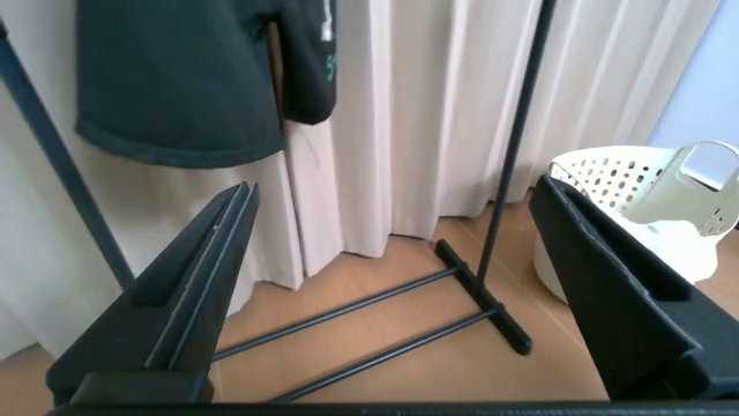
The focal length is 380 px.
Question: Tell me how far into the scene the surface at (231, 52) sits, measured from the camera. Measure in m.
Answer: Approx. 0.33 meters.

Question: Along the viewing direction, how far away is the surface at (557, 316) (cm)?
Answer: Approx. 98 centimeters.

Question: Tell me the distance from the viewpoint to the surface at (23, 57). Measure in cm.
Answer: Approx. 56 centimeters.

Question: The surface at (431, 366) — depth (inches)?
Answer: Approx. 34 inches.

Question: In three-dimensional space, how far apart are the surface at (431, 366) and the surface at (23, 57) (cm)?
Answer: Approx. 95 centimeters.

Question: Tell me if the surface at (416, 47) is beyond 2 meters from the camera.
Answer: Nope.

